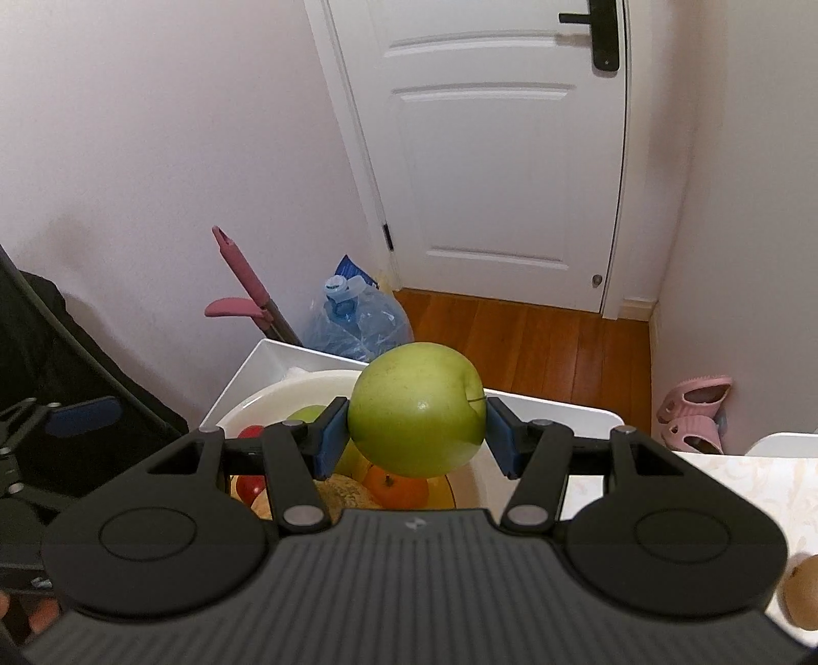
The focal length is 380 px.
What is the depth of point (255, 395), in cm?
25.7
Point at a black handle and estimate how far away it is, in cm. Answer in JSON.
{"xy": [600, 17], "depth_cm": 58.1}
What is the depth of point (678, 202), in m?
0.846
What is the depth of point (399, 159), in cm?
110.0
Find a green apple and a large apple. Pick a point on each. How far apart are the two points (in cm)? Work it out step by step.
Green apple: pixel (353, 465), depth ≈ 20.9 cm
Large apple: pixel (415, 419), depth ≈ 11.2 cm
Gap across the image ≈ 6.6 cm
Depth gap = 20.9 - 11.2 = 9.7 cm
Total distance = √(gap across the image² + depth gap²) = √(6.6² + 9.7²) = 11.7 cm
